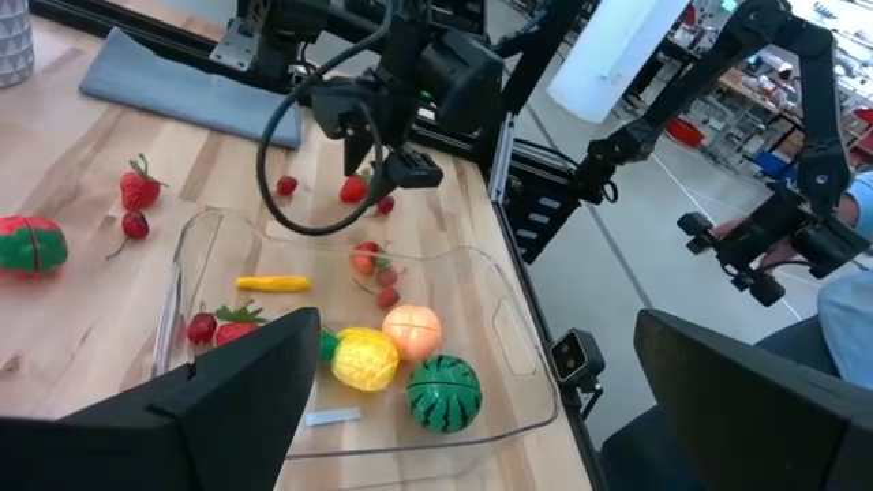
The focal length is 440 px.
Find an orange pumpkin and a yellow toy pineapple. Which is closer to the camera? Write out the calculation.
Orange pumpkin: at (411, 325), depth ≈ 38.8 cm
Yellow toy pineapple: at (364, 362), depth ≈ 35.1 cm
Depths: 35.1 < 38.8
Answer: yellow toy pineapple
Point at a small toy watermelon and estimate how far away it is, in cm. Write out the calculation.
Pixel: (444, 390)
Edge pixels: (445, 355), (445, 433)
Size in pixels = 433 − 355 = 78 px
Real size ≈ 6.0 cm
Depth = focal length × real size / size in pixels = 440 × 6.0 / 78 = 33.8 cm
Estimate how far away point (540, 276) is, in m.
2.136
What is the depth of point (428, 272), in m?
0.523
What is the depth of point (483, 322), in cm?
50.0
